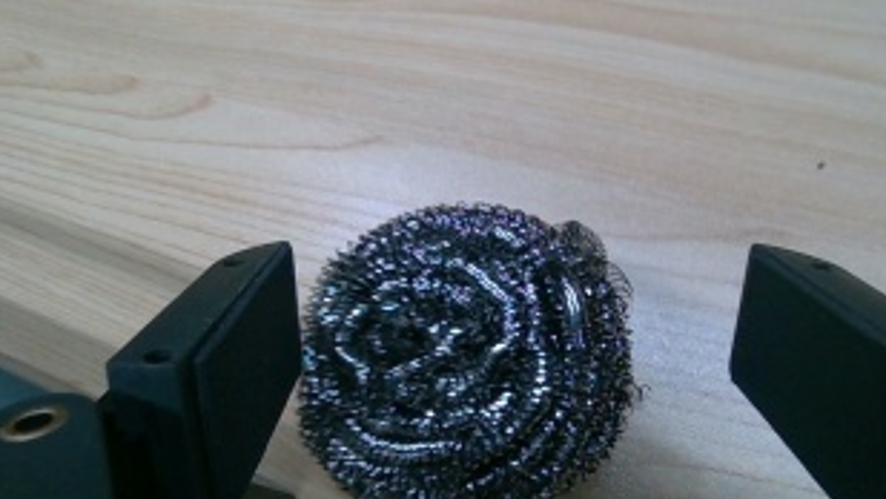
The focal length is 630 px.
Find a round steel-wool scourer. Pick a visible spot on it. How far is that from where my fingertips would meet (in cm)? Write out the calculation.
Where the fingertips would meet: at (515, 296), depth ≈ 11.2 cm
Round steel-wool scourer: at (463, 365), depth ≈ 10.6 cm
Forward = object depth - fingertip depth = 10.6 - 11.2 = -0.6 cm
Right of the fingertips ≈ -0.9 cm
Down from the fingertips ≈ 1.1 cm
Straight-line distance = sqrt(forward^2 + right^2 + down^2) = sqrt((-0.6)^2 + (-0.9)^2 + 1.1^2) = 1.5 cm
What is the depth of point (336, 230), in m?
0.17
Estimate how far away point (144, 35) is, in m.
0.23
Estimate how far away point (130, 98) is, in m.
0.21
